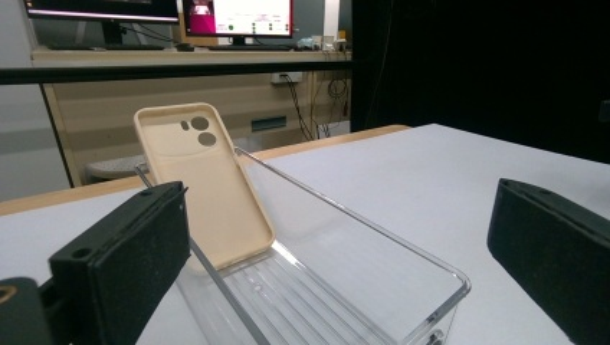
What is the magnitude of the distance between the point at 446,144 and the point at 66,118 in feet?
4.297

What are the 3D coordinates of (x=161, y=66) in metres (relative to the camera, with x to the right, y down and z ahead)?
(-0.468, -0.343, 1.007)

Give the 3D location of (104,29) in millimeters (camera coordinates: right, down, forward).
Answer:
(-989, -702, 1516)

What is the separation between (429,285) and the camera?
0.176 m

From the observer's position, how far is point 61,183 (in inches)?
47.12

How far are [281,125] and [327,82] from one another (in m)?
0.372

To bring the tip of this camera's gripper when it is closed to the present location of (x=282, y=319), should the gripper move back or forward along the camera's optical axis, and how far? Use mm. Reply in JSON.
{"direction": "forward", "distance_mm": 100}

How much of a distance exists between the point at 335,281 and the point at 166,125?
0.707 feet

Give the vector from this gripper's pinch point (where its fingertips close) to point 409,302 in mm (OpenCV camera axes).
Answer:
(56, 75, 82)

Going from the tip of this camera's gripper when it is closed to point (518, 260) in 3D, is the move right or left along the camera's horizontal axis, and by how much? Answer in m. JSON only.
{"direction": "right", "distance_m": 0.045}

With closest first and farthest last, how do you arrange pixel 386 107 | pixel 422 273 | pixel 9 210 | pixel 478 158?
pixel 422 273, pixel 9 210, pixel 478 158, pixel 386 107

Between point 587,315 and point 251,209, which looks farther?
point 251,209

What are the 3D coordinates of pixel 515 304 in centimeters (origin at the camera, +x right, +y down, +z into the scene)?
(15.8, 9.9, 23.3)

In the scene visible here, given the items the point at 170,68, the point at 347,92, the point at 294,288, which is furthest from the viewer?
the point at 347,92

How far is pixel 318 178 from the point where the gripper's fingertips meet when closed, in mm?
324

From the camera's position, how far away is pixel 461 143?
598 mm

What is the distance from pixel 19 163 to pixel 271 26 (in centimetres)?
134.1

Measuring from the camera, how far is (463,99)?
1.384m

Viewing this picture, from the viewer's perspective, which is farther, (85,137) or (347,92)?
(347,92)

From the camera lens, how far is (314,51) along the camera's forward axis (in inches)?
72.26

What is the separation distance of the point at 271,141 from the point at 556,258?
5.565 feet

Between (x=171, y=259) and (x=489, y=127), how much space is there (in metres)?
1.479

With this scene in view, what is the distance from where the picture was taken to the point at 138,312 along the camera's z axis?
0.216 ft

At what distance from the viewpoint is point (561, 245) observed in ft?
0.223

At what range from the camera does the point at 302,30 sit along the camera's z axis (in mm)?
3973

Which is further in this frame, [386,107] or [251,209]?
[386,107]

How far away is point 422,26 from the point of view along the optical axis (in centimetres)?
151.3
